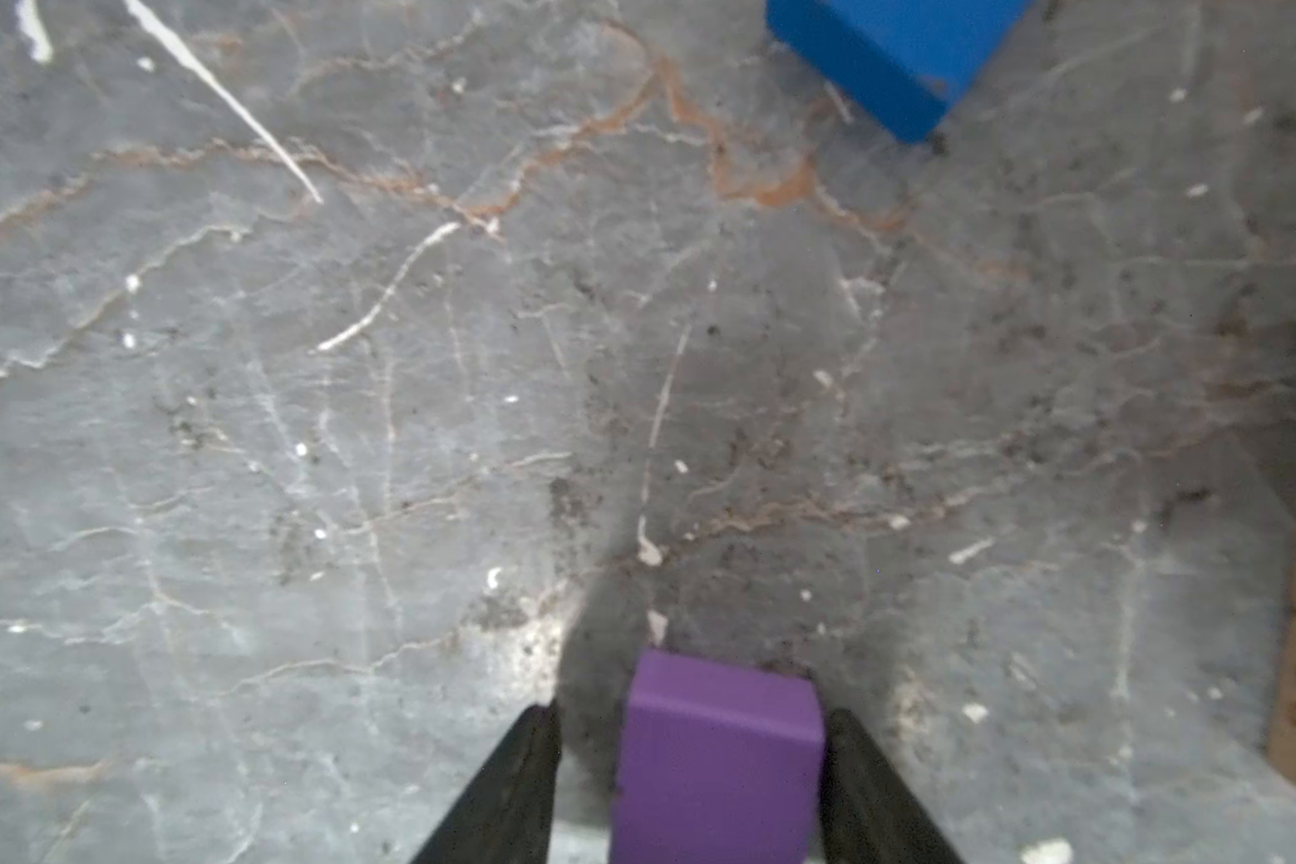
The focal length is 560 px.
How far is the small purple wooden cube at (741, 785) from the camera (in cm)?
8.3
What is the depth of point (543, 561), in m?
0.099
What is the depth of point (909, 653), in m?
0.094
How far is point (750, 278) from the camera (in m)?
0.090
